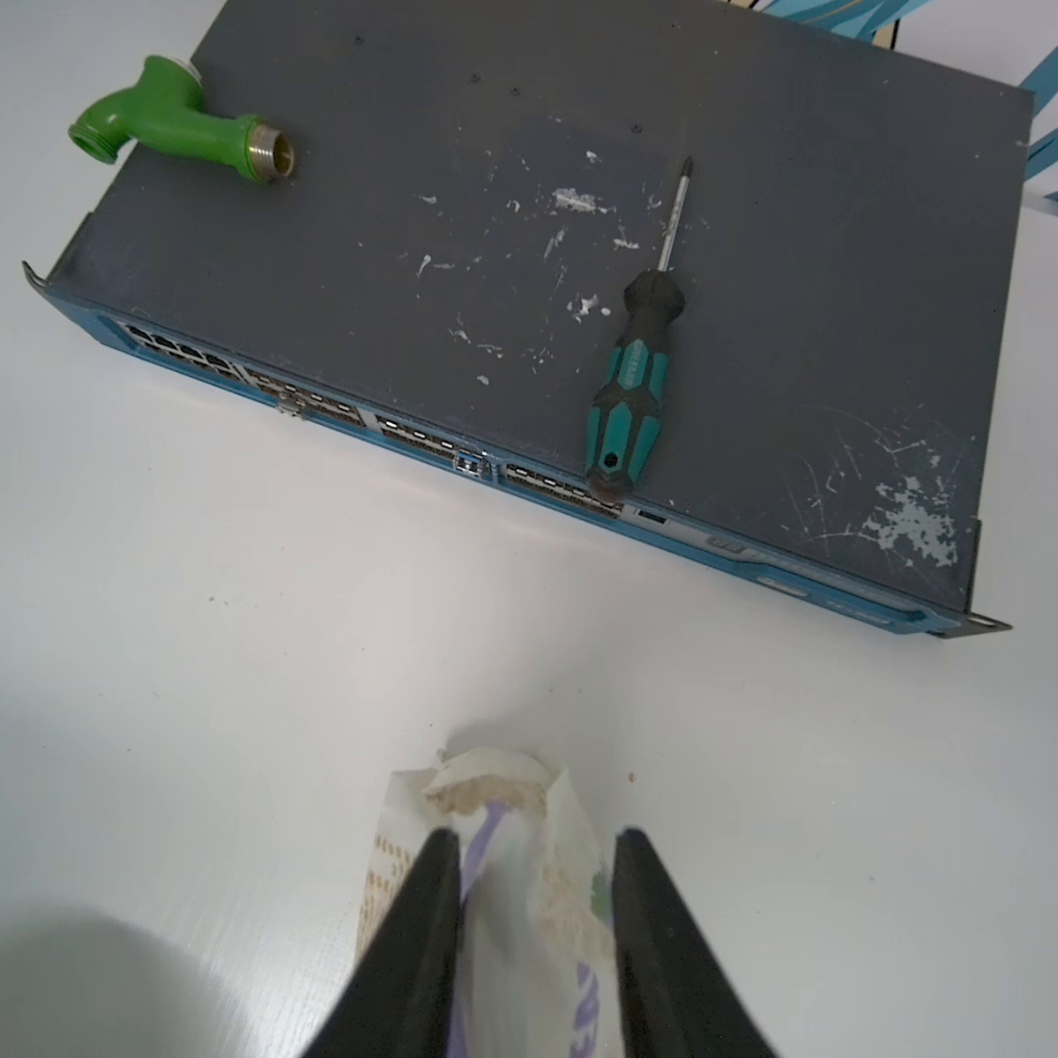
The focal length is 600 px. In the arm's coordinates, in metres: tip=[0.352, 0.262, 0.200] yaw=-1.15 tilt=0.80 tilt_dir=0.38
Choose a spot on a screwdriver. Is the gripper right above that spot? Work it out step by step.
Screwdriver: pixel (622, 431)
Going straight down, the gripper lands at: (521, 784)
Offset right in the image ≈ 0.038 m
Offset up in the image ≈ 0.127 m
Image right, in the arm's axes = (cos(yaw), sin(yaw)) = (cos(-1.15), sin(-1.15)) = (0.408, -0.913)
Image up, in the arm's axes = (-sin(yaw), cos(yaw)) = (0.913, 0.408)
Move = offset right × image right + offset up × image up = 0.038 × (0.408, -0.913) + 0.127 × (0.913, 0.408) = (0.131, 0.017) m
New position = tip + move = (0.352, 0.262) + (0.131, 0.017) = (0.483, 0.279) m
Length of the move = √(0.131² + 0.017²) = 0.132 m
Lined up (within 0.02 m)? 0.132 ≥ 0.02, so no
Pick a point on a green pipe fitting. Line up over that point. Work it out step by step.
Green pipe fitting: pixel (152, 112)
Going straight down, the gripper lands at: (521, 784)
Offset right in the image ≈ -0.182 m
Offset up in the image ≈ 0.283 m
Image right, in the arm's axes = (cos(yaw), sin(yaw)) = (cos(-1.15), sin(-1.15)) = (0.408, -0.913)
Image up, in the arm's axes = (-sin(yaw), cos(yaw)) = (0.913, 0.408)
Move = offset right × image right + offset up × image up = -0.182 × (0.408, -0.913) + 0.283 × (0.913, 0.408) = (0.184, 0.282) m
New position = tip + move = (0.352, 0.262) + (0.184, 0.282) = (0.536, 0.544) m
Length of the move = √(0.184² + 0.282²) = 0.337 m
Lined up before moving (within 0.02 m)? 0.337 ≥ 0.02, so no
